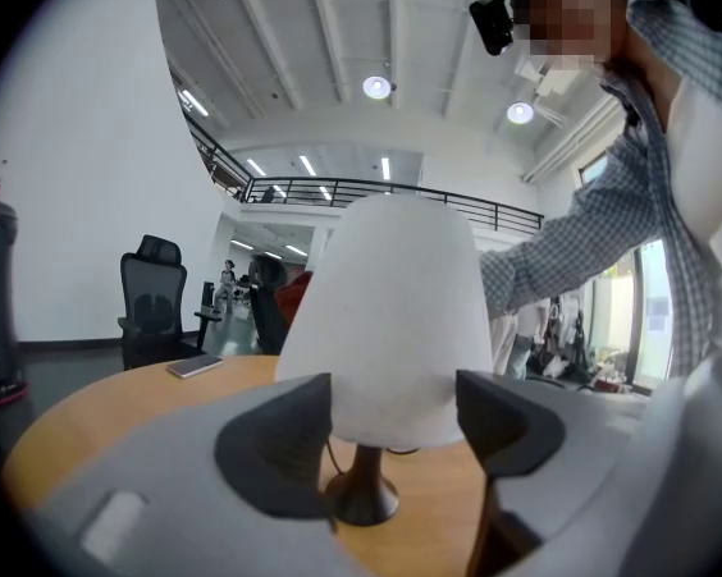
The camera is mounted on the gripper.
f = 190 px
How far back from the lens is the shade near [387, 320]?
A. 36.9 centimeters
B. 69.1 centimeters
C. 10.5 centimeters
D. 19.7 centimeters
C
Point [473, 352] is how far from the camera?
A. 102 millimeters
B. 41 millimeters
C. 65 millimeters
A
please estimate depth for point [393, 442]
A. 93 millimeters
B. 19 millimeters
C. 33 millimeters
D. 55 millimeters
A
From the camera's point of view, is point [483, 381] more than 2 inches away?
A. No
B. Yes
B
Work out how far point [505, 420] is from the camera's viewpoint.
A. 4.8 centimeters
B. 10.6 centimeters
A
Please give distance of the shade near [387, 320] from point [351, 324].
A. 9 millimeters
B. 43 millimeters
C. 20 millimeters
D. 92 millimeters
C
